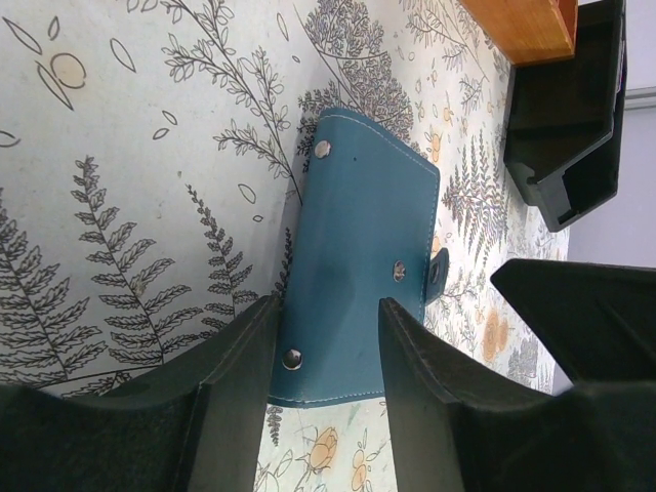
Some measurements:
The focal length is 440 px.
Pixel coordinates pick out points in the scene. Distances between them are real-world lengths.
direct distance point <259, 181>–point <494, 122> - 267 mm
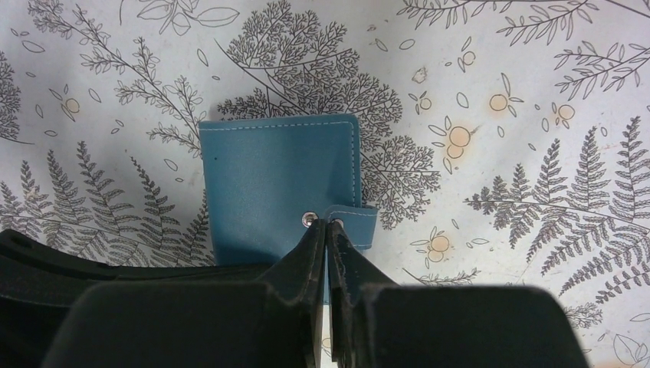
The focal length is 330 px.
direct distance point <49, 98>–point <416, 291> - 216 mm
